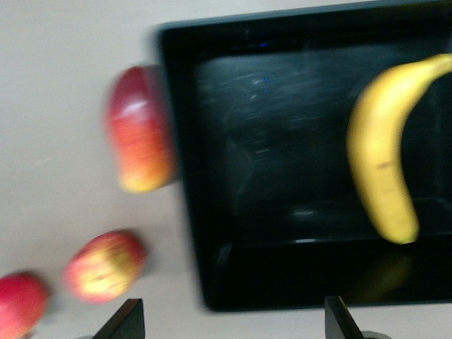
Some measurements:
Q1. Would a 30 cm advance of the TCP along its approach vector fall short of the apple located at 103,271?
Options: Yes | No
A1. No

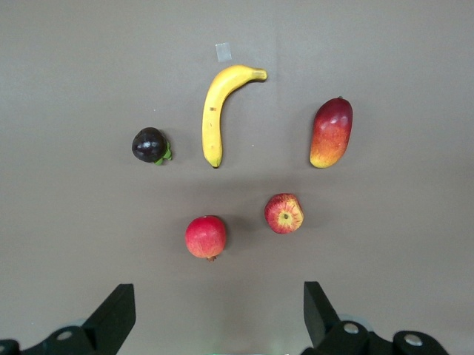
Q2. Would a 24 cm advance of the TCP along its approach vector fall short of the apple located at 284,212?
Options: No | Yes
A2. Yes

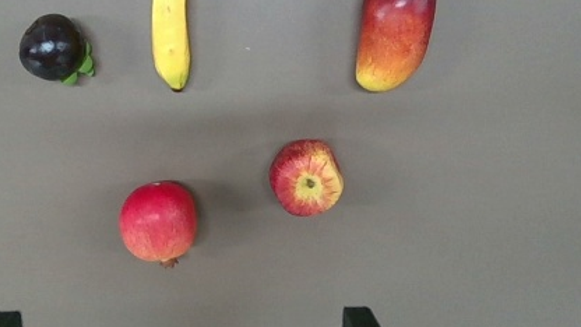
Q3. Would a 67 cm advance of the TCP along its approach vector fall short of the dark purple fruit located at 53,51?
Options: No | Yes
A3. No

